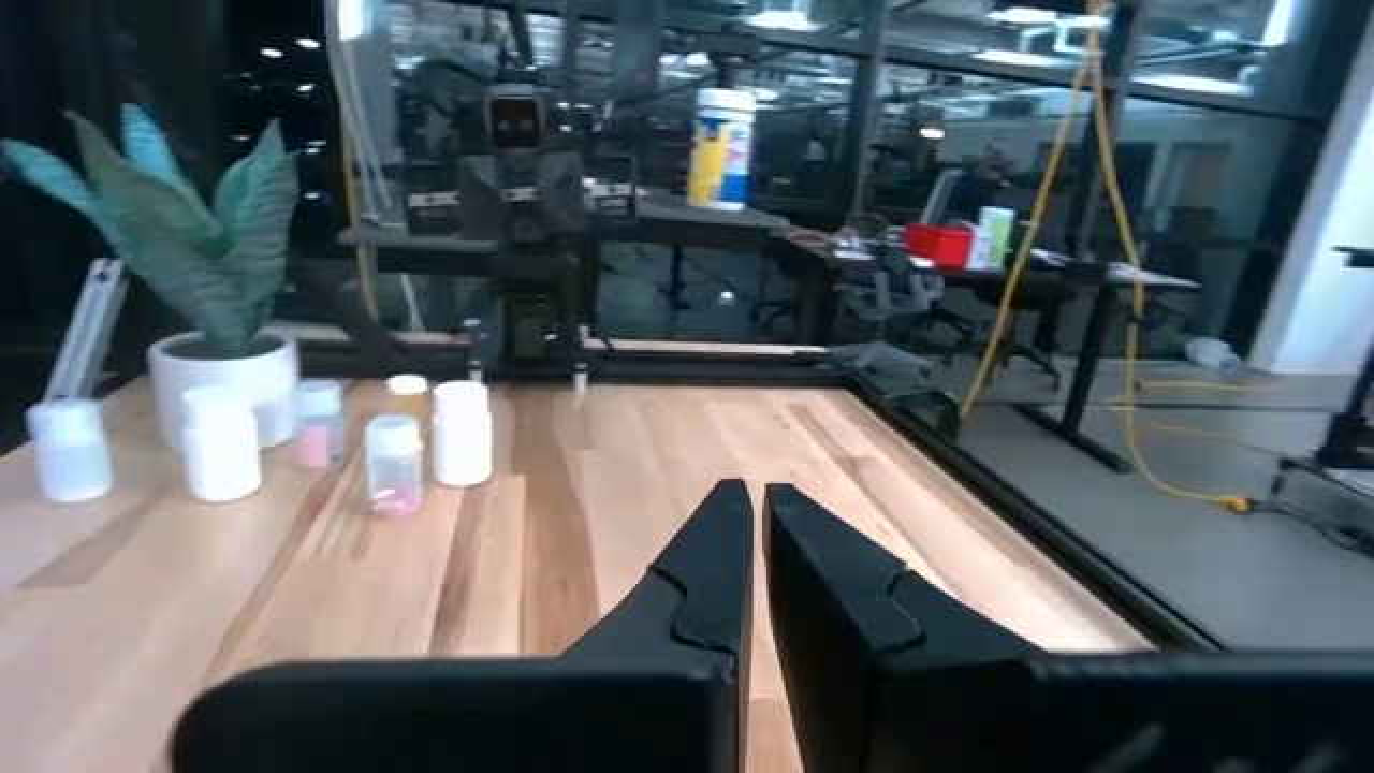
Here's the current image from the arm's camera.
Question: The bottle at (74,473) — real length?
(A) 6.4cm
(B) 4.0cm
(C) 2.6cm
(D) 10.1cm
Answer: A

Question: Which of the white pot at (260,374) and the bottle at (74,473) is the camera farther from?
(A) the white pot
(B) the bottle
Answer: A

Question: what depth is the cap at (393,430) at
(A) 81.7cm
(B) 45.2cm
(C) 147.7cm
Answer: B

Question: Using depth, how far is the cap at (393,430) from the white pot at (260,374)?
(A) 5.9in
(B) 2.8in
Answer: A

